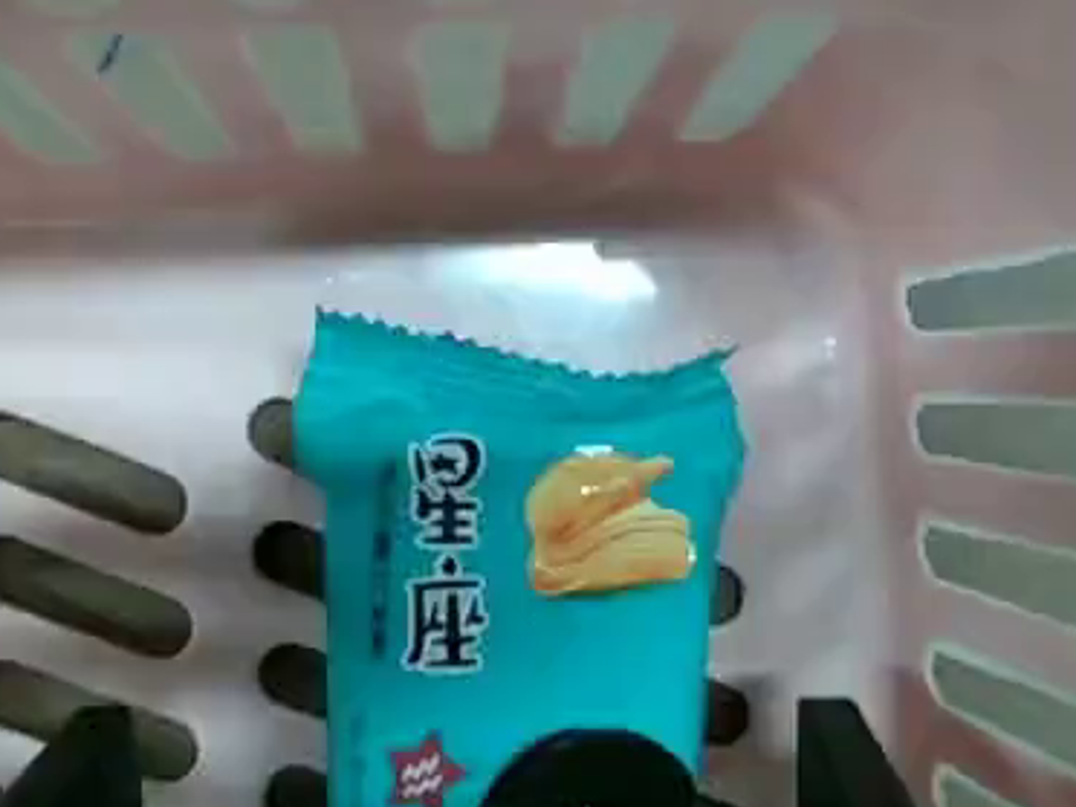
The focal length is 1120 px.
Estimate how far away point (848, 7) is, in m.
0.103
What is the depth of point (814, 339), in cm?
16.7
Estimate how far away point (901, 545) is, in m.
0.156
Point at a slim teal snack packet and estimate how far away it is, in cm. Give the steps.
Location: (510, 692)
Opposite edges: (328, 657), (705, 690)
Size in the image = √((705 − 328)² + (690 − 657)²) = 378 px
Real size ≈ 4.5 cm
Distance from the camera = focal length × real size / size in the image = 1120 × 4.5 / 378 = 13.3 cm
